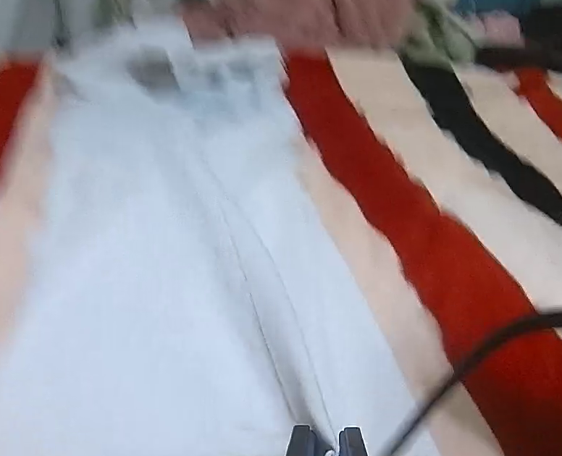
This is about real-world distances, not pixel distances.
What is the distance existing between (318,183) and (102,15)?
1.324 metres

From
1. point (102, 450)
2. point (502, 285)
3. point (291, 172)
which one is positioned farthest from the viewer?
point (291, 172)

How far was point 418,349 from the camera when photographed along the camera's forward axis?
29.7cm

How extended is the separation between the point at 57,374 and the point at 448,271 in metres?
0.267

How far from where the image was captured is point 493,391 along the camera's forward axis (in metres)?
0.271

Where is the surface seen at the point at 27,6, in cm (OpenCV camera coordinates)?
(-77.5, -69.7, 142.4)

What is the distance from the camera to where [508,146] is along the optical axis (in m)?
0.656

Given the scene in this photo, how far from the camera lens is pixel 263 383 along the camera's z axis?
24.3 cm

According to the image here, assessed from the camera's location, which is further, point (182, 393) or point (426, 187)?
point (426, 187)

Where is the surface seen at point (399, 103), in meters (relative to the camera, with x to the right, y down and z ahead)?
(0.157, -0.172, 0.712)

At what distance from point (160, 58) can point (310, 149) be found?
203 millimetres

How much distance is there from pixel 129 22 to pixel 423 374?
1330mm

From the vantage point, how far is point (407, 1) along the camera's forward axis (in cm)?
138.2

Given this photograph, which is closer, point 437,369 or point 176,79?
point 437,369

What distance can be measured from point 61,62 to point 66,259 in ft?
1.645

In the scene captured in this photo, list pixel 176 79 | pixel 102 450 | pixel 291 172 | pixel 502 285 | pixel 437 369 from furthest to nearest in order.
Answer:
pixel 176 79
pixel 291 172
pixel 502 285
pixel 437 369
pixel 102 450

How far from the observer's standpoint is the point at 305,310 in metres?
0.292

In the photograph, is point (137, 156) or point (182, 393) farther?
point (137, 156)

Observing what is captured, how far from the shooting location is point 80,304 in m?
0.286

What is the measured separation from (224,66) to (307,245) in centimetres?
33.3

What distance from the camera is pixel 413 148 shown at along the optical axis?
59.3cm

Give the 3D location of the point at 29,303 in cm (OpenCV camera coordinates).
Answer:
(-14.4, 3.8, 28.3)

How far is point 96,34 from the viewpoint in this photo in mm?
1556
